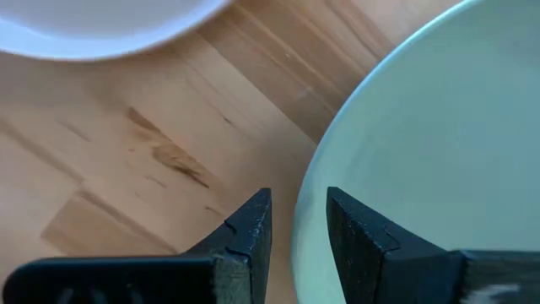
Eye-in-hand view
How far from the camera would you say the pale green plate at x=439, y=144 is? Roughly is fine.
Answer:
About 13 centimetres
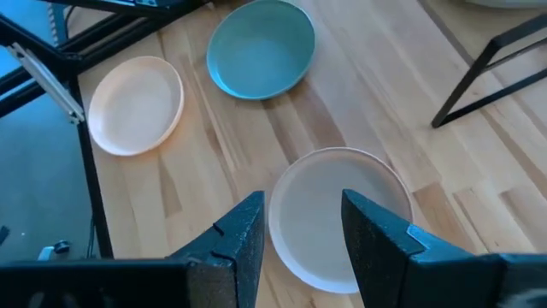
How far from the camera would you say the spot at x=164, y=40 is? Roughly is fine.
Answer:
About 53 centimetres
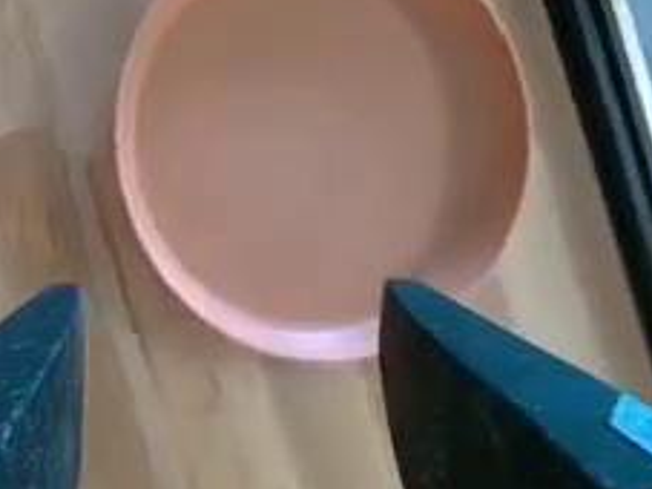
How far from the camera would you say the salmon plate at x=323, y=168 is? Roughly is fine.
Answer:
About 41 centimetres
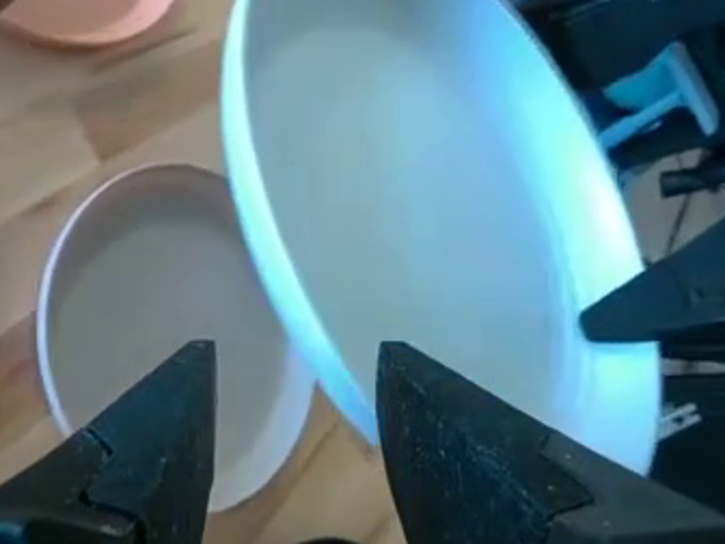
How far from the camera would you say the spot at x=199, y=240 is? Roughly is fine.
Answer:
About 40 centimetres
